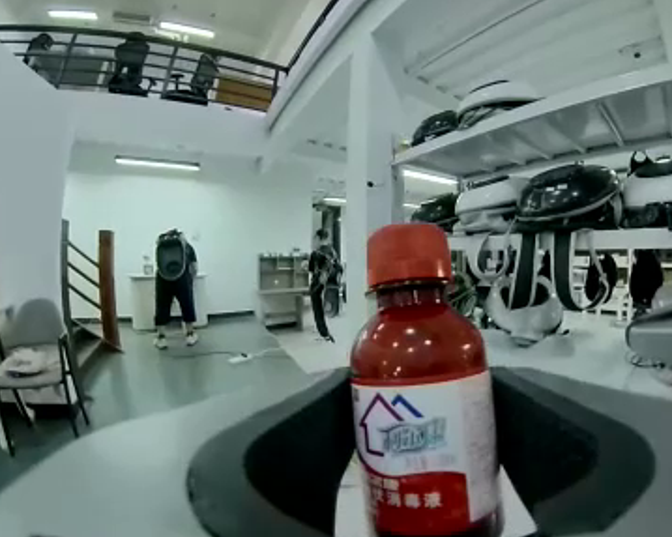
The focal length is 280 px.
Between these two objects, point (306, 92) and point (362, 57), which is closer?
point (362, 57)

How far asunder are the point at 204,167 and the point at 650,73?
504.8 cm

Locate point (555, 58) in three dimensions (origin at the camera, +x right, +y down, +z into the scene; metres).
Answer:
(1.581, -1.604, 1.354)

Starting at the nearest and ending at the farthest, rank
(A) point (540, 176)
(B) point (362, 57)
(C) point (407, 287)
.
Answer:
(C) point (407, 287)
(A) point (540, 176)
(B) point (362, 57)

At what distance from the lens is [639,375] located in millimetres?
477

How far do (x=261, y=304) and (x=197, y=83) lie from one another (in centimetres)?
337.5

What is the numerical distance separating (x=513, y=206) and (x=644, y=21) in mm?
1880

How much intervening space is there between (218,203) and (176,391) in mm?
3006

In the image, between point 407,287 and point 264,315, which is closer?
point 407,287

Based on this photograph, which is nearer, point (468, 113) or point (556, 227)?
point (556, 227)

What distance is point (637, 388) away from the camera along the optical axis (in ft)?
1.461

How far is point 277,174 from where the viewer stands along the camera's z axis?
4.811 m

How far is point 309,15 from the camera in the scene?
3.604m

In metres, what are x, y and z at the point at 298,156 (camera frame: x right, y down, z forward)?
(-0.581, -1.570, 3.921)

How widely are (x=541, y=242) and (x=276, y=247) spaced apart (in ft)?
14.923

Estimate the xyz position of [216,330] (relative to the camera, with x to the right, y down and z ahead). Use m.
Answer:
(-1.707, 0.882, 4.117)

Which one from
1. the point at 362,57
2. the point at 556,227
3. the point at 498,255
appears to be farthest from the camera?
the point at 362,57

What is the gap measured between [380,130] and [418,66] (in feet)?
3.785

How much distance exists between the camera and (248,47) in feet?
18.587

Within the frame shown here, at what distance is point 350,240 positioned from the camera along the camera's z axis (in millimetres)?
1500

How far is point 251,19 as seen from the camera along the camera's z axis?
4999 mm

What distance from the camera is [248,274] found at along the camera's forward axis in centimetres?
475.6

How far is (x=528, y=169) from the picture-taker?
46.95 inches
